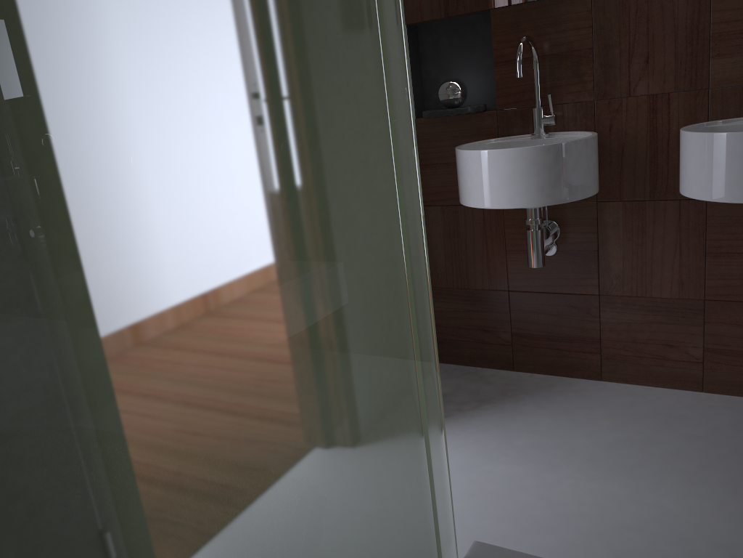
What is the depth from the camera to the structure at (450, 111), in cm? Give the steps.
Edge pixels: (422, 115), (486, 108)
Physical size across the line of sight ~ 22.3 cm
Size in the image = sqrt((486 - 422)**2 + (115 - 108)**2) = 64 px
Focal length ~ 640 px
Depth = focal length * physical size / size in the image = 640 * 22.3 / 64 = 223.0 cm
